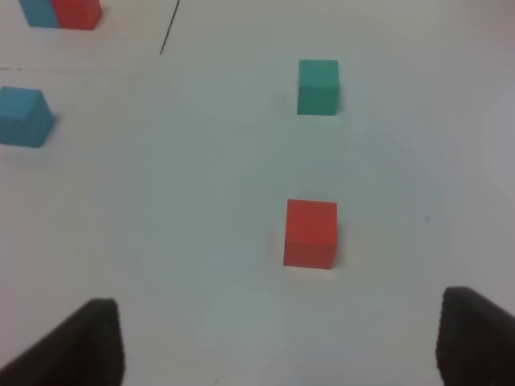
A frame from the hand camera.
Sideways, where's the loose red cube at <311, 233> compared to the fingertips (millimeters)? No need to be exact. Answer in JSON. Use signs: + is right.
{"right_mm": 45}
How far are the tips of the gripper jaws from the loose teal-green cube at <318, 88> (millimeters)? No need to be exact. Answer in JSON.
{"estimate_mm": 402}
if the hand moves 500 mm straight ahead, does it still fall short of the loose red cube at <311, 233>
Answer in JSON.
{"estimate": false}
